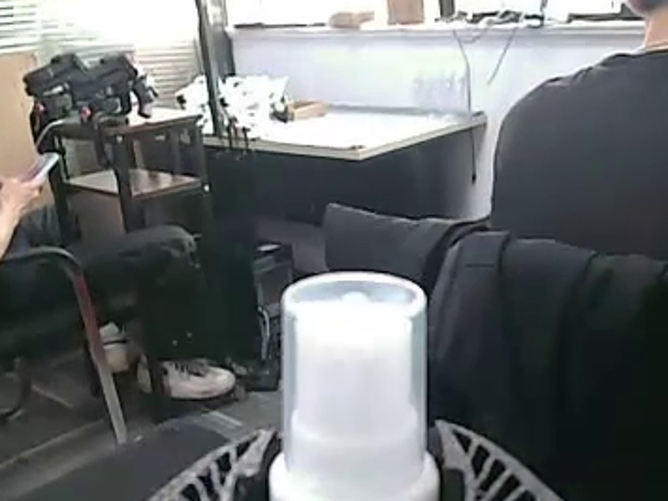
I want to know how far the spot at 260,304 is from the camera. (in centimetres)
Roughly 231 cm from the viewpoint.
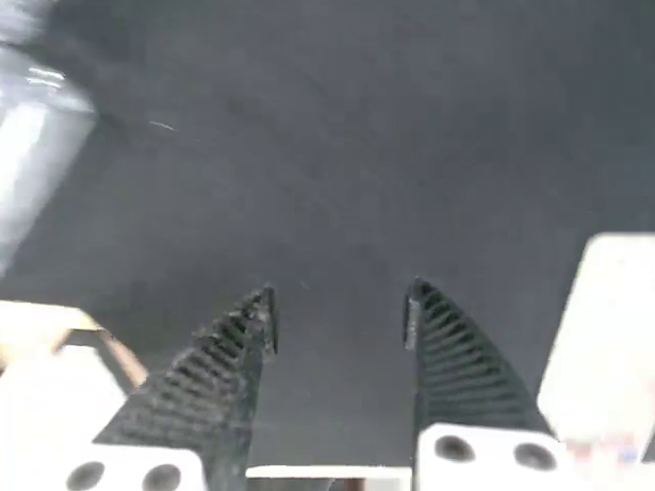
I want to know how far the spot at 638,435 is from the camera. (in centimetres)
Roughly 27 cm from the viewpoint.
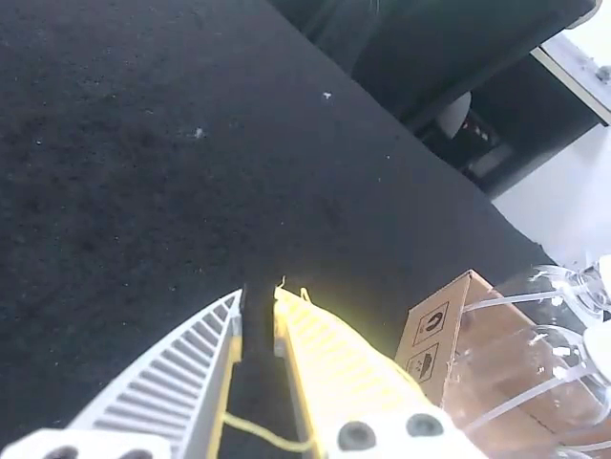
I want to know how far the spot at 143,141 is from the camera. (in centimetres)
Roughly 24 cm from the viewpoint.
